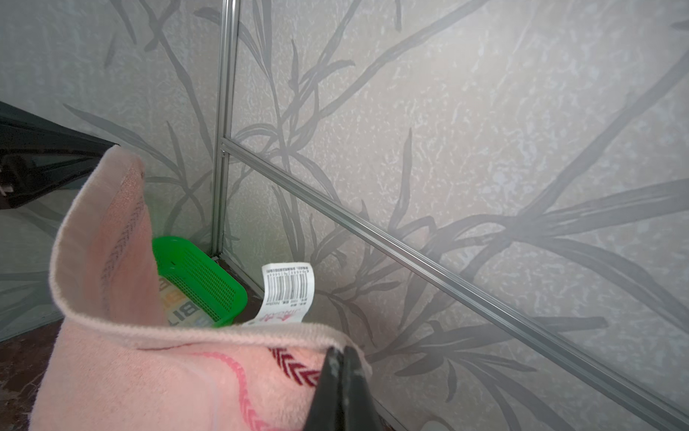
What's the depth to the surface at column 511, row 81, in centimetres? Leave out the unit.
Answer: 37.7
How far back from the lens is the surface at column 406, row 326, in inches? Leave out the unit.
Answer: 22.3
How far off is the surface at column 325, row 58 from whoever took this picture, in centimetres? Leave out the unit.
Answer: 54.1
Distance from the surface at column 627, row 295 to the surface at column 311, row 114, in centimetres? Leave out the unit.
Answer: 62.0
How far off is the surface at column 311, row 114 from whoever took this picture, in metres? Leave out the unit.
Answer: 0.595
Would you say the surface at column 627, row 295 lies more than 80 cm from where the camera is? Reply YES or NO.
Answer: NO
